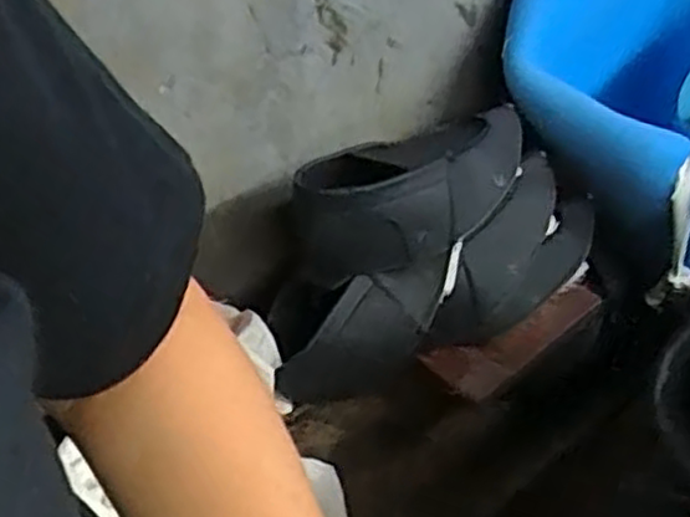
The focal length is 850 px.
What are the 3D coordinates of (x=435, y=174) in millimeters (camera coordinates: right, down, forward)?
(79, -72, 737)

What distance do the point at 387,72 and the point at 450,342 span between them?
305 mm

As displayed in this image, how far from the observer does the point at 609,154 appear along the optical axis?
84.9cm

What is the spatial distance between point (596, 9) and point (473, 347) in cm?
46.8

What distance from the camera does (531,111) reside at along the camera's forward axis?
873mm

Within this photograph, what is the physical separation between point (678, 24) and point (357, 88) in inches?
18.20

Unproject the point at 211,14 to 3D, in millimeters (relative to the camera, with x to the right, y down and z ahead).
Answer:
(-116, -213, 750)

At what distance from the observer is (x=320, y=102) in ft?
2.862

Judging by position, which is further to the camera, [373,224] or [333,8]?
[333,8]

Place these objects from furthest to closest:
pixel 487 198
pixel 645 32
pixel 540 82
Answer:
1. pixel 645 32
2. pixel 540 82
3. pixel 487 198

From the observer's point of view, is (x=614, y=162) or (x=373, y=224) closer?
(x=373, y=224)

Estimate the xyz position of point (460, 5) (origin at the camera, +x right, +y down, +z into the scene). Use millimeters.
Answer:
(130, -284, 962)

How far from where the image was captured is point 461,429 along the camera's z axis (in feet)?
2.775

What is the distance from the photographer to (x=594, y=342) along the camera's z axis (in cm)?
88.3

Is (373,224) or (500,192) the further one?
(500,192)

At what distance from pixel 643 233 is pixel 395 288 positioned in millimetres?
285

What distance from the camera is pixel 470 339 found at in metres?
0.800

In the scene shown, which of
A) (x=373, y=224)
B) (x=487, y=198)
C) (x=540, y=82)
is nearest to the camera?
(x=373, y=224)

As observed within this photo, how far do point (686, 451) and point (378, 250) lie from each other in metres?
0.405

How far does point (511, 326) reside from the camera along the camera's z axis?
80.5 centimetres

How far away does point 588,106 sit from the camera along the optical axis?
85.4cm

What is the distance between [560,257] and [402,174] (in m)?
0.220

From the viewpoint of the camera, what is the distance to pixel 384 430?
843 mm
